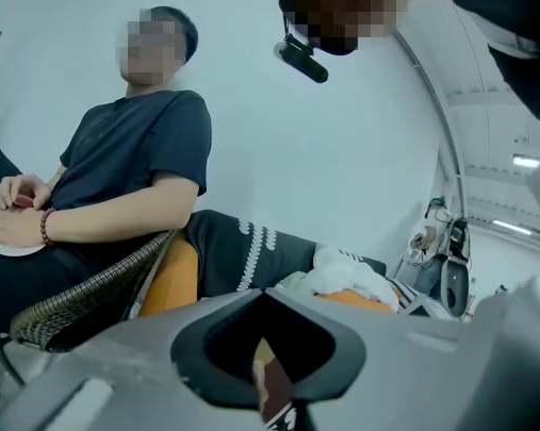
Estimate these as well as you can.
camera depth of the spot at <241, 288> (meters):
0.608
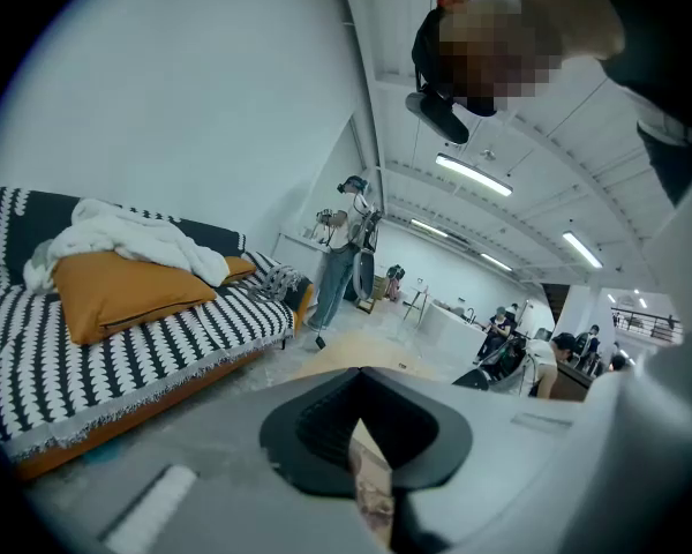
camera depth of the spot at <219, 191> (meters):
0.861
